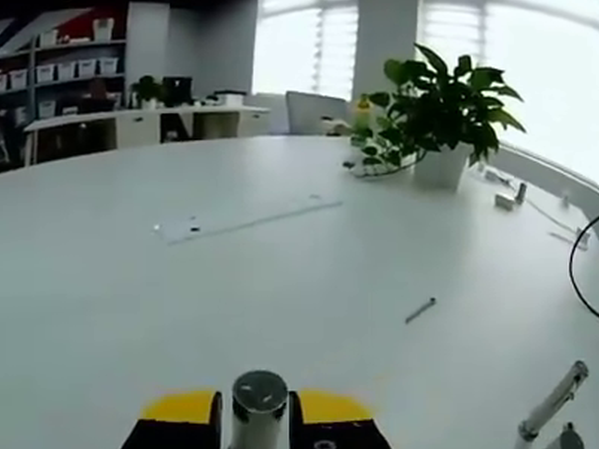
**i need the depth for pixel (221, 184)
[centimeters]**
51.6 cm, roughly.

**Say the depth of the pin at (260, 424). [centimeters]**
Looks like 9.4 cm.

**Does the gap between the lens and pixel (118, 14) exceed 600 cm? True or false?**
False.

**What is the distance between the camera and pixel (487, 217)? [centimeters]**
Close to 59.5 cm.

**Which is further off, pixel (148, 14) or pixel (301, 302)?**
Pixel (148, 14) is more distant.

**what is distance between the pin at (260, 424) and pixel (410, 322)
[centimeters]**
It comes to 18.5 cm.

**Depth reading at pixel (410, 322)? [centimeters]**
Maybe 24.4 cm.

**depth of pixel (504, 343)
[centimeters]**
Looks like 22.9 cm.

